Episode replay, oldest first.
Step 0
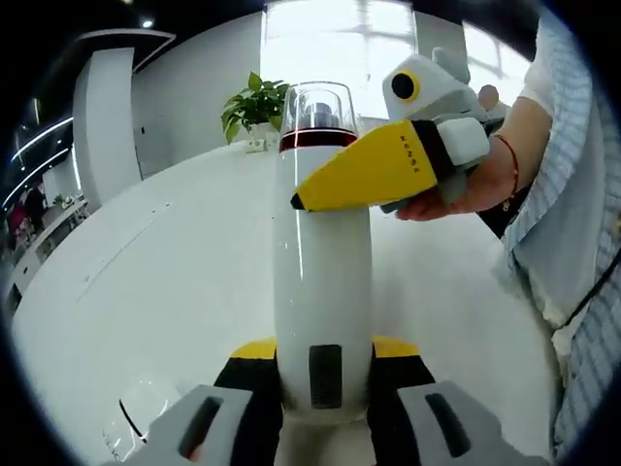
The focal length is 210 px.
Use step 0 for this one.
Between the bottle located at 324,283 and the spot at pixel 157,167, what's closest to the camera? the bottle located at 324,283
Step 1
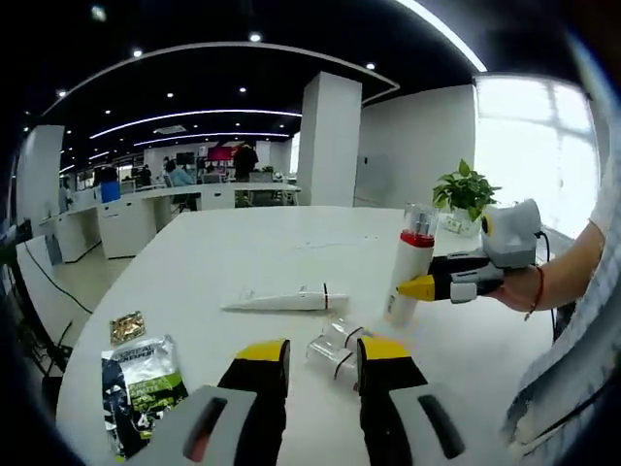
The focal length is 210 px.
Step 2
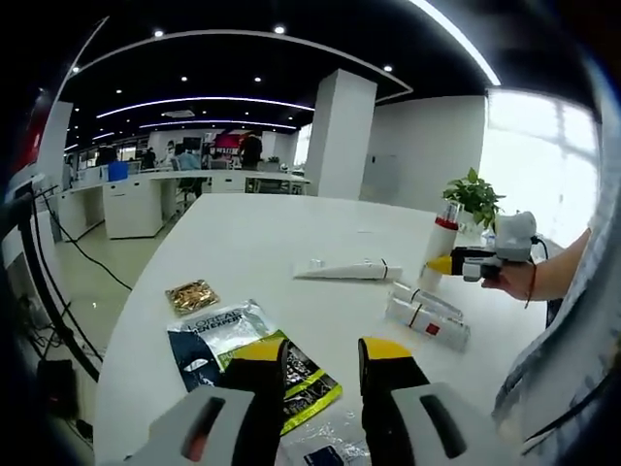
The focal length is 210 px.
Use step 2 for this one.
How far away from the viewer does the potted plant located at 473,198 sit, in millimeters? roughly 855 mm
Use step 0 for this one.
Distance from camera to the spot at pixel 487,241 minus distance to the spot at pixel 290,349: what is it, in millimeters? roughly 149 mm
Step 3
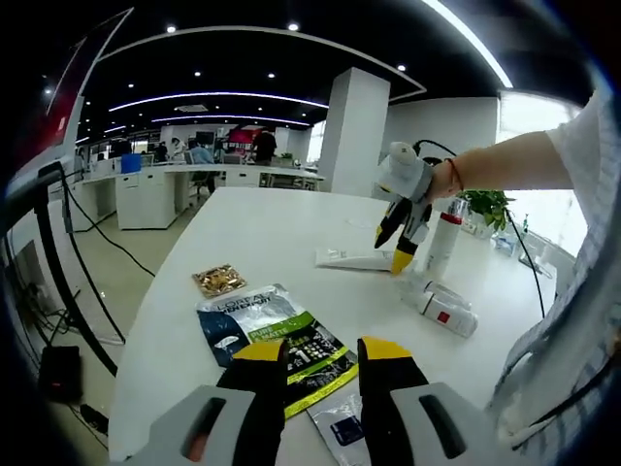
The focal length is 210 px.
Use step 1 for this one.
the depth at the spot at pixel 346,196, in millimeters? roughly 3002 mm
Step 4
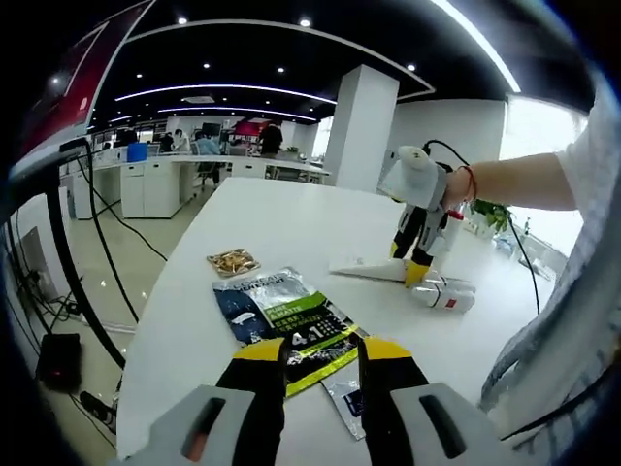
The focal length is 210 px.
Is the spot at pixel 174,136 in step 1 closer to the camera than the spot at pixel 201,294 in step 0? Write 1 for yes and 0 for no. 0
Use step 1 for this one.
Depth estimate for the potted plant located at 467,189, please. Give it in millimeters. roughly 775 mm
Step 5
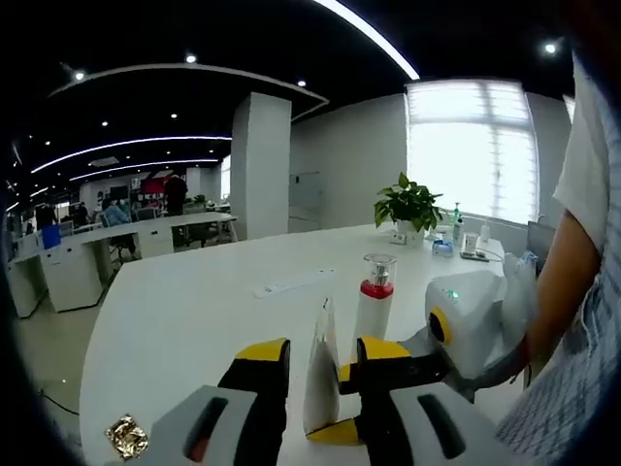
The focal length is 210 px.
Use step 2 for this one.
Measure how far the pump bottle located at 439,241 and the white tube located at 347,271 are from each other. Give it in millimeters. roughly 166 mm
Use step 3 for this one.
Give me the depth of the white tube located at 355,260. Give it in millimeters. roughly 350 mm
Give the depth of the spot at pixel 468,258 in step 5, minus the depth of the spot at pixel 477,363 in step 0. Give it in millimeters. 688 mm
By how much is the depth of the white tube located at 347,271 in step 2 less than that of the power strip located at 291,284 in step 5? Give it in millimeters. 217 mm
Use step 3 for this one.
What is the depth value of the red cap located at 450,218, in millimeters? roughly 311 mm
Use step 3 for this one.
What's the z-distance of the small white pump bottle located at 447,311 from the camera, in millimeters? roughly 226 mm
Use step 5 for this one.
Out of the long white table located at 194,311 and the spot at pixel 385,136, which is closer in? the long white table located at 194,311
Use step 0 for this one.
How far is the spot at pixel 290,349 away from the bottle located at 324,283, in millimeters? roughly 31 mm
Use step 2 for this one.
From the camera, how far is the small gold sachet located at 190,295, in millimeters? roughly 224 mm
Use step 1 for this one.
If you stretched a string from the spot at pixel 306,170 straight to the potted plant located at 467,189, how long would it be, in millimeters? roughly 2386 mm
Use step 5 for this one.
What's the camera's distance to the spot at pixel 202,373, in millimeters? roughly 220 mm
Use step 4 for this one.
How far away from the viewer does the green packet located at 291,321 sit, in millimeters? roughly 196 mm
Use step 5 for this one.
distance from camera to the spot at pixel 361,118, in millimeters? roughly 2540 mm
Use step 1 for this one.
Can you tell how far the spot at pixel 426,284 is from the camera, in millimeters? roughly 210 mm
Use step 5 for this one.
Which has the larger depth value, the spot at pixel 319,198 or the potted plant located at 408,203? the spot at pixel 319,198
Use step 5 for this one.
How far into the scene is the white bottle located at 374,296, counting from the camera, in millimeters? roughly 246 mm
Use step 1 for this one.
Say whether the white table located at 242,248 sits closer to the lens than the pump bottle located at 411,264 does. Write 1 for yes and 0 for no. 0
